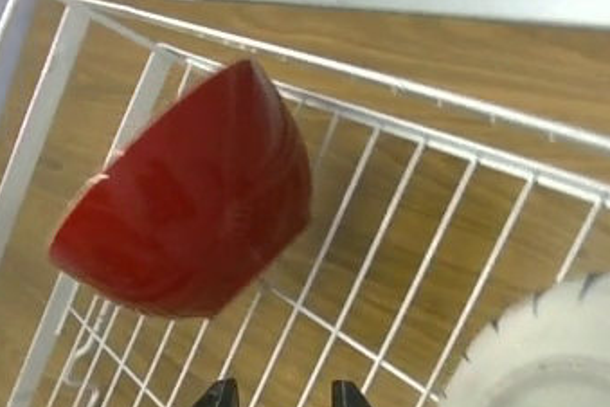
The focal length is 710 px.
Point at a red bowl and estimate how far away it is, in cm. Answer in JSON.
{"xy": [206, 200], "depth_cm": 24.2}
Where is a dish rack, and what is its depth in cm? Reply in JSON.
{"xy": [441, 224], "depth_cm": 32.1}
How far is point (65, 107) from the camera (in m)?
0.616
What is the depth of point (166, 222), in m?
0.241
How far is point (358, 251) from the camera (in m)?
0.354
